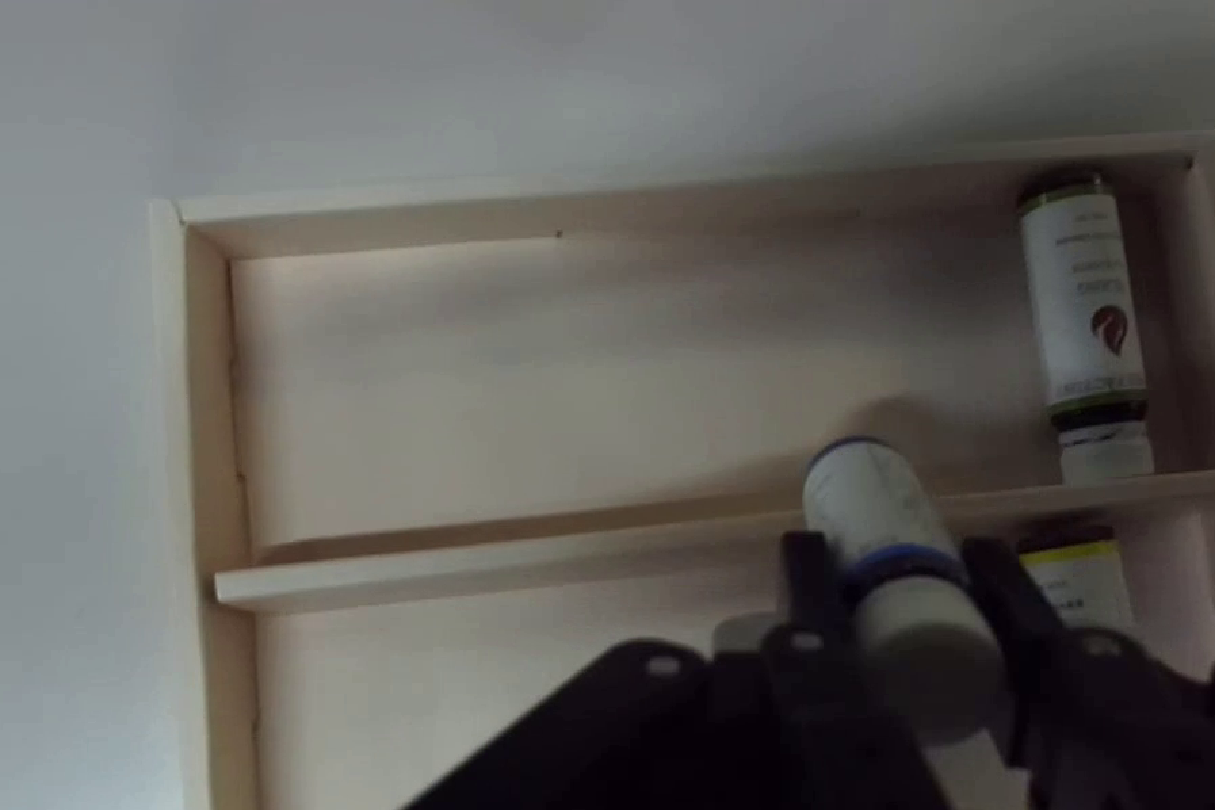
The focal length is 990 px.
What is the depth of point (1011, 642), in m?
0.14
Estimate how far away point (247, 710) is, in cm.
22.8
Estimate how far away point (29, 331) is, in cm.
23.6
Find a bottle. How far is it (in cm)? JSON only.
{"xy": [1068, 207], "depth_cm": 24.7}
